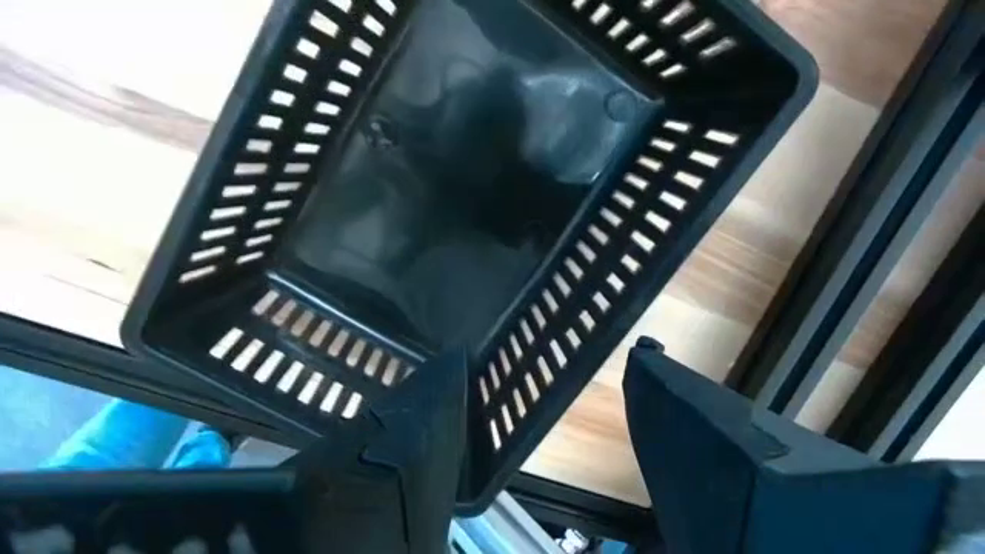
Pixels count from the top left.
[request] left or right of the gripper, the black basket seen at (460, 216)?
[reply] left
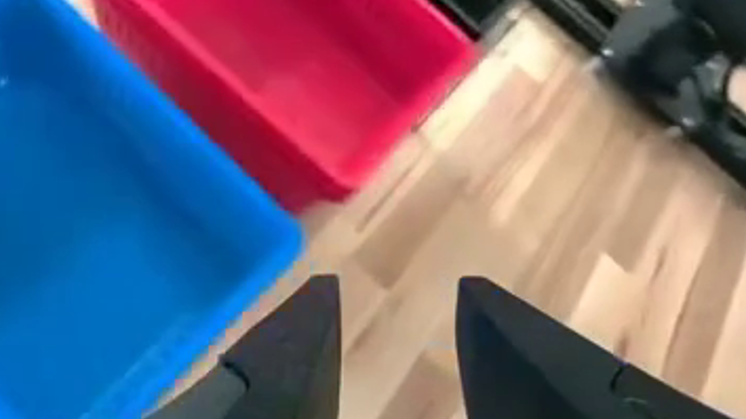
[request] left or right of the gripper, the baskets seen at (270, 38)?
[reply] left
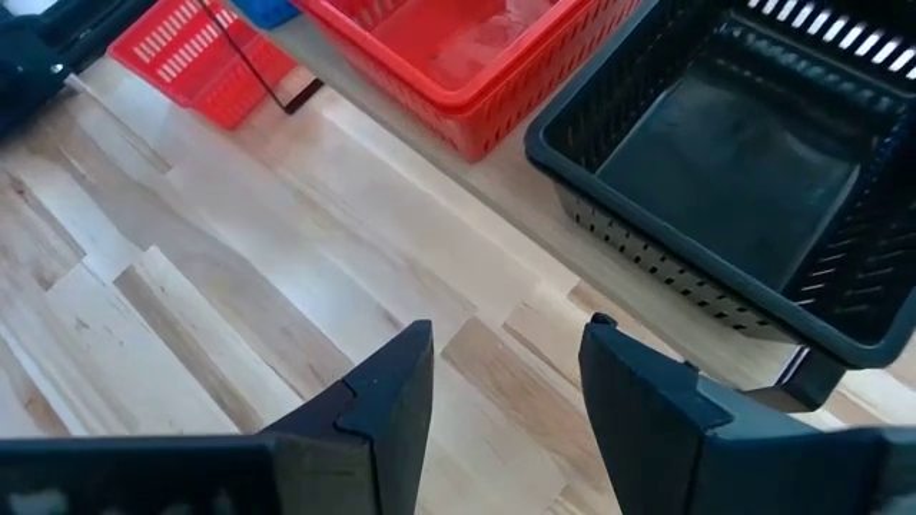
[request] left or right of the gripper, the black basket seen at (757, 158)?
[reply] right
